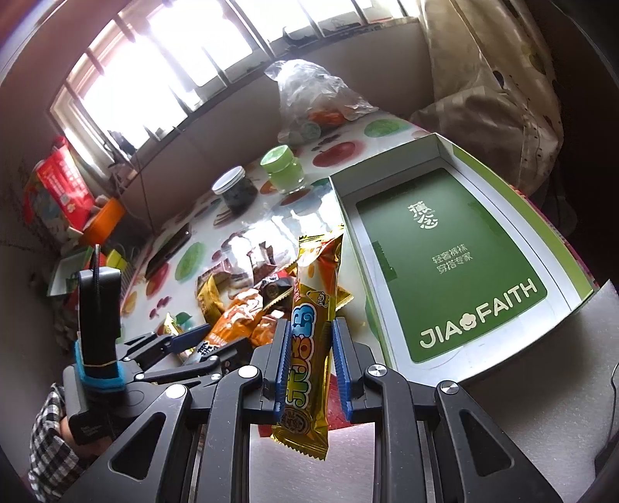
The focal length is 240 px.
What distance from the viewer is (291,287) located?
0.21 m

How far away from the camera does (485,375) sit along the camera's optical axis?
3.81 inches

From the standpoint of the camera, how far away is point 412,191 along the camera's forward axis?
0.773 ft

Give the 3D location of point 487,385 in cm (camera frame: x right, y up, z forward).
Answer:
(11.1, -7.5, 10.2)

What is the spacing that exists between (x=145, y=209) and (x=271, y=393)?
0.82m

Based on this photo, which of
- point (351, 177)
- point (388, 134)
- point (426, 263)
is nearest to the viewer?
point (426, 263)

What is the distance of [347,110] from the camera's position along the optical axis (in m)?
0.40

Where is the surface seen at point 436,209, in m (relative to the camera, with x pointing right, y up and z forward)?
(0.125, 0.053, 0.205)

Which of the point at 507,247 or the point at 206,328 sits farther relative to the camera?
the point at 206,328

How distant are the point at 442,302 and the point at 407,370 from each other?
0.182 feet

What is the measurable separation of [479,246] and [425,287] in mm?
61

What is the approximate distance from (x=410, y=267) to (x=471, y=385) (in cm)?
10.8

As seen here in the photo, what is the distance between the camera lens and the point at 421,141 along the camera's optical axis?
234mm

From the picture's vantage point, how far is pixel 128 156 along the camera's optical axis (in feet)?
1.85

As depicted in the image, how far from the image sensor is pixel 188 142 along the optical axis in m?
0.56

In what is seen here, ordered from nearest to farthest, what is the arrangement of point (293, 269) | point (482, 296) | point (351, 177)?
point (482, 296) < point (293, 269) < point (351, 177)

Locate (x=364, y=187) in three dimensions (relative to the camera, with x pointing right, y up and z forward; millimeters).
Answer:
(68, 92, 275)

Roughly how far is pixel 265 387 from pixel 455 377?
121 mm

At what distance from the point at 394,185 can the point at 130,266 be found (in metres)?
0.74

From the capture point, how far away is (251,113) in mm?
538

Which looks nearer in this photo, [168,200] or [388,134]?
[388,134]

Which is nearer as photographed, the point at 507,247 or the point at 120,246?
the point at 507,247

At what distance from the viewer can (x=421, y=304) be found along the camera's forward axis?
162 mm
